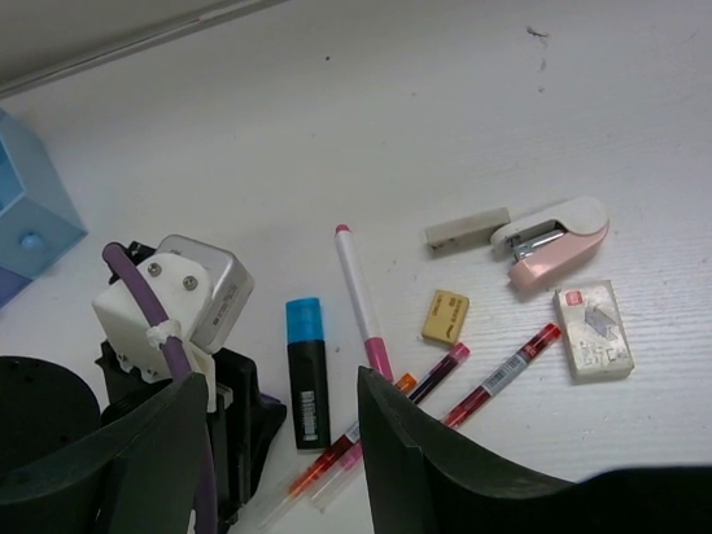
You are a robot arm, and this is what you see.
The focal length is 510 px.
Is the yellow eraser at x=448, y=310 or the pink stapler at x=558, y=239 longer in real life? the pink stapler
Which horizontal direction in the frame leads the yellow eraser at x=448, y=310 to the small white box at x=586, y=307? right
is the yellow eraser at x=448, y=310 left or right of the pink stapler at x=558, y=239 in this picture? left
